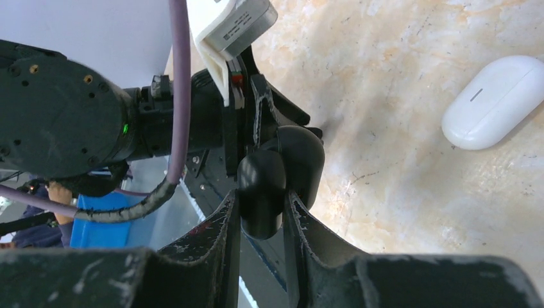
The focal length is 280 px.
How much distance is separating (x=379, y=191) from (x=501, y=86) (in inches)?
4.74

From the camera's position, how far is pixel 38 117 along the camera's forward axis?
0.399 feet

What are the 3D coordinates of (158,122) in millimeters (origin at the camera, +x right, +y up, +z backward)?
(-80, 24, -194)

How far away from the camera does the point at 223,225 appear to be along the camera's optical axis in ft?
0.316

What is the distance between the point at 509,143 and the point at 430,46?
9.9 centimetres

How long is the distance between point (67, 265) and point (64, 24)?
778 mm

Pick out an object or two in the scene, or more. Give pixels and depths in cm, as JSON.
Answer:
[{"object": "glossy black charging case", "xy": [296, 154], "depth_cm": 13.1}, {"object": "white label", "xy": [237, 25], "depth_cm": 15.4}]

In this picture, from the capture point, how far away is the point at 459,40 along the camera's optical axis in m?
0.216

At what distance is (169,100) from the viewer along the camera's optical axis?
20.0 centimetres

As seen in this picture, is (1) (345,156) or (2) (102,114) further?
(1) (345,156)

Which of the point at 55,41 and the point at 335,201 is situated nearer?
the point at 335,201

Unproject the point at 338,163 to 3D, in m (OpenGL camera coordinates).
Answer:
(0.069, -0.008, -0.291)

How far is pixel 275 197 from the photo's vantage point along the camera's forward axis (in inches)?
4.96

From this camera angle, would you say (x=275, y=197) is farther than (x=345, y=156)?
No

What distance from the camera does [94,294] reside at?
0.031 m

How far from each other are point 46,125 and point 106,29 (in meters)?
0.667

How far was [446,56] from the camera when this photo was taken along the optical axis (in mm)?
222

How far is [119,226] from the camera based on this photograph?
0.751 metres
